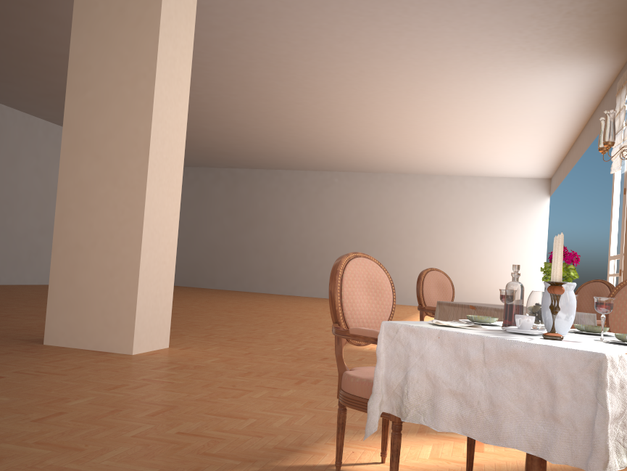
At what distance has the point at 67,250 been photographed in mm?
5742

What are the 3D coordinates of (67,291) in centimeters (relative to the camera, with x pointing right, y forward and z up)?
(-219, 572, -50)

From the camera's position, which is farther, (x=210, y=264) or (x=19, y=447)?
(x=210, y=264)

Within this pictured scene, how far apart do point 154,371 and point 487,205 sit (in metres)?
15.7

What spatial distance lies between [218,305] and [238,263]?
820cm

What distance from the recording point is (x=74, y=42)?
19.3 ft

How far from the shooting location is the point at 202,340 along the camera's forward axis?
6.87 m

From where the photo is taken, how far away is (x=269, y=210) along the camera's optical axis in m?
20.8

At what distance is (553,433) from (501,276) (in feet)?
58.4

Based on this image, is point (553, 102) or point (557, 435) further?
point (553, 102)

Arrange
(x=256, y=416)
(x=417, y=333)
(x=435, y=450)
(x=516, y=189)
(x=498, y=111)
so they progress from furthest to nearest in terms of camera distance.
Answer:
1. (x=516, y=189)
2. (x=498, y=111)
3. (x=256, y=416)
4. (x=435, y=450)
5. (x=417, y=333)

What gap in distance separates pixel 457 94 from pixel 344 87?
6.34 feet

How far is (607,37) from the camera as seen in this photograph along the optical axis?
26.4 feet

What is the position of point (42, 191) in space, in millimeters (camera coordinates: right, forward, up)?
(-6619, 15741, 1060)

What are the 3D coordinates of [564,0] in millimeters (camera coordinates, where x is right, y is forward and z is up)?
(2764, 7118, 2587)

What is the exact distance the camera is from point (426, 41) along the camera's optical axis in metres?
8.66

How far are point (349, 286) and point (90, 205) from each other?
3.69 meters

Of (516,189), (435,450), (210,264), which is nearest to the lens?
(435,450)

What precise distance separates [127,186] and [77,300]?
1.10 metres

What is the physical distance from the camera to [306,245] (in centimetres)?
2040

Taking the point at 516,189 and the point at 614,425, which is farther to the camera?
the point at 516,189

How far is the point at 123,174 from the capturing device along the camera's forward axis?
5650 mm

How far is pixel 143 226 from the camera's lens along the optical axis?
5.58 metres
